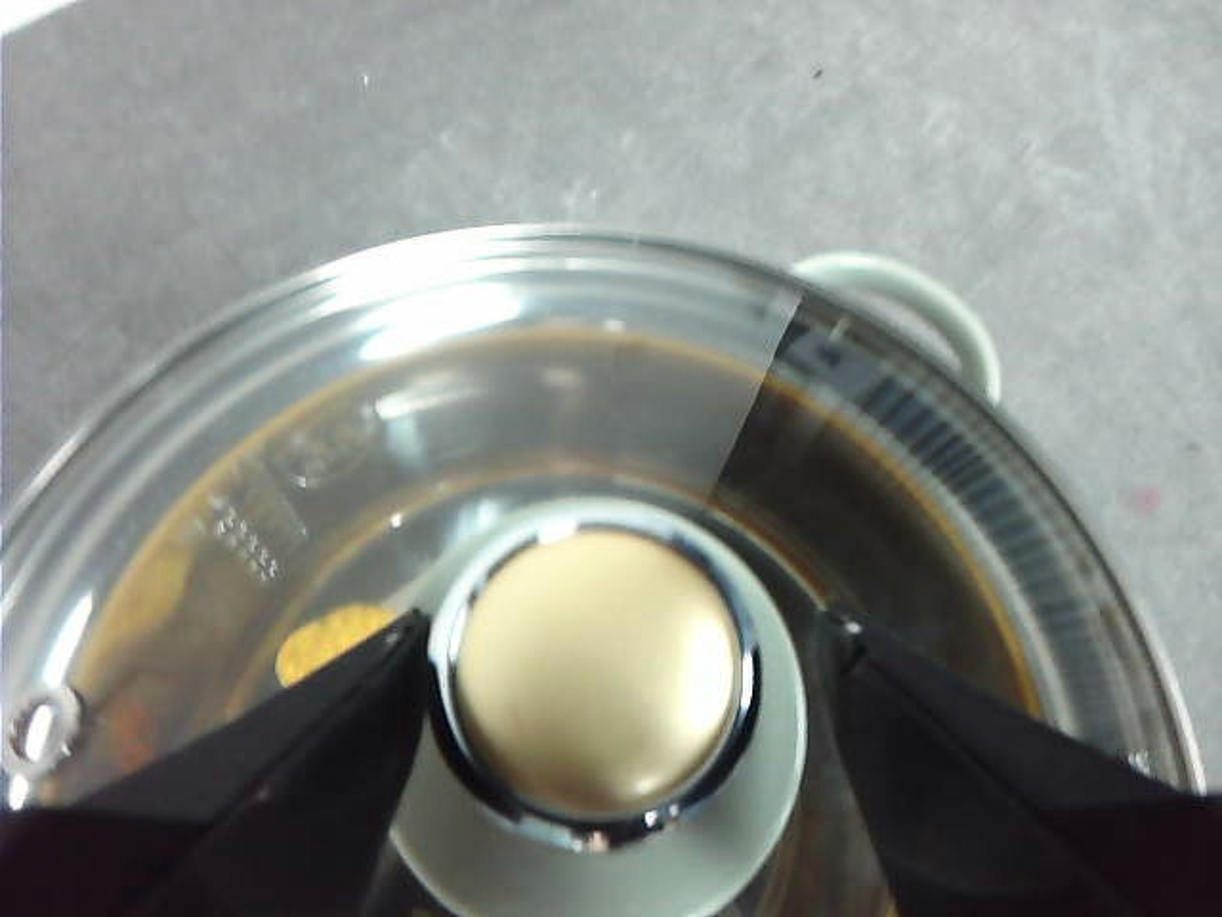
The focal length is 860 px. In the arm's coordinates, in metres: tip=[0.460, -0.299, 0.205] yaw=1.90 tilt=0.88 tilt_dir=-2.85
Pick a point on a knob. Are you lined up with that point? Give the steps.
Knob: at (596, 669)
Spot straight below the gripper: (624, 635)
Gap right in the picture ≈ -0.004 m
Gap up in the picture ≈ -0.009 m
Picture right, in the arm's axes = (cos(yaw), sin(yaw)) = (cos(1.90), sin(1.90)) = (-0.323, 0.946)
Picture up, in the arm's axes = (-sin(yaw), cos(yaw)) = (-0.946, -0.323)
Move = gap right × picture right + gap up × picture up = -0.004 × (-0.323, 0.946) + (-0.009) × (-0.946, -0.323) = (0.010, -0.001) m
Goal = tip + move = (0.460, -0.299) + (0.010, -0.001) = (0.470, -0.300) m
Length of the move = √(0.010² + (-0.001)²) = 0.010 m
Lined up (within 0.02 m)? 0.010 < 0.02, so yes
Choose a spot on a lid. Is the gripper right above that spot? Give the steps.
Lid: at (575, 365)
Spot straight below the gripper: (624, 635)
Gap right in the picture ≈ -0.010 m
Gap up in the picture ≈ 0.092 m
Picture right, in the arm's axes = (cos(yaw), sin(yaw)) = (cos(1.90), sin(1.90)) = (-0.323, 0.946)
Picture up, in the arm's axes = (-sin(yaw), cos(yaw)) = (-0.946, -0.323)
Move = gap right × picture right + gap up × picture up = -0.010 × (-0.323, 0.946) + 0.092 × (-0.946, -0.323) = (-0.084, -0.039) m
Goal = tip + move = (0.460, -0.299) + (-0.084, -0.039) = (0.376, -0.338) m
Length of the move = √((-0.084)² + (-0.039)²) = 0.093 m
Lined up (within 0.02 m)? 0.093 ≥ 0.02, so no
